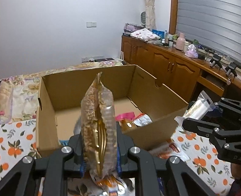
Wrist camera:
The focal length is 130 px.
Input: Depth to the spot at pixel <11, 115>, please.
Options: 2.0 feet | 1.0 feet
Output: 2.0 feet
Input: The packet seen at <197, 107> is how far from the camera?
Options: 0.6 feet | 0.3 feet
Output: 0.6 feet
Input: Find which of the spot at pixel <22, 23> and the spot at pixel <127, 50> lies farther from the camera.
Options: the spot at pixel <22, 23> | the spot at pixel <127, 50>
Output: the spot at pixel <127, 50>
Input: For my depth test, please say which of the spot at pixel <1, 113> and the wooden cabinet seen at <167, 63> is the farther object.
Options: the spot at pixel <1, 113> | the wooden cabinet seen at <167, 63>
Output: the wooden cabinet seen at <167, 63>
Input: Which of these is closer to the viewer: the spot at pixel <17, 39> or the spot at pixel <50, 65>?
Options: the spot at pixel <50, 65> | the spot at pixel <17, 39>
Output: the spot at pixel <17, 39>
